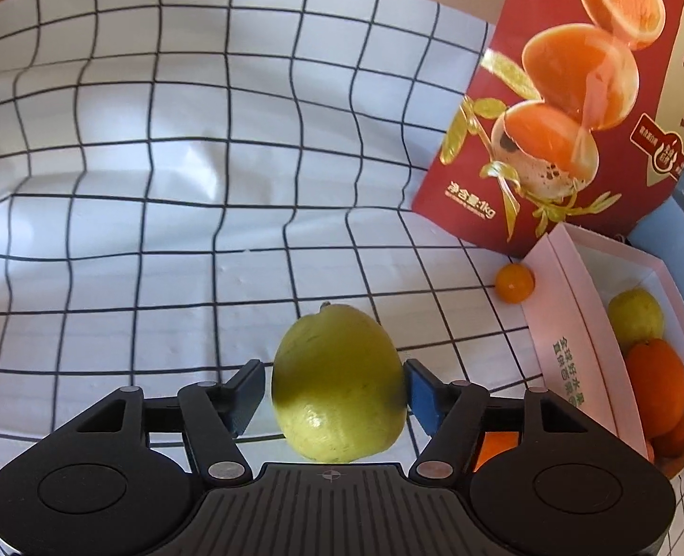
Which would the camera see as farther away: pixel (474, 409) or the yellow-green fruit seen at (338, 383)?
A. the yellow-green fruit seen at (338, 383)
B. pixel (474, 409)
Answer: A
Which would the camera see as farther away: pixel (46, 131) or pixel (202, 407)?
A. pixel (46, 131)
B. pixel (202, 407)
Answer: A
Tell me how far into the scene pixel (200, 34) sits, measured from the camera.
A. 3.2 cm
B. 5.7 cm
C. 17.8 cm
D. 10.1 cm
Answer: C
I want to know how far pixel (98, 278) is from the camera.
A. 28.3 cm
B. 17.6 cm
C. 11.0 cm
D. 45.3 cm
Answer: B
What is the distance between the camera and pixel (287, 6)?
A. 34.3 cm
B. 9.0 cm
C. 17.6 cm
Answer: C
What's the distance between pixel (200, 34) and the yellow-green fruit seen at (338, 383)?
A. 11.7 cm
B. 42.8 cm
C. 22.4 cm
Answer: C
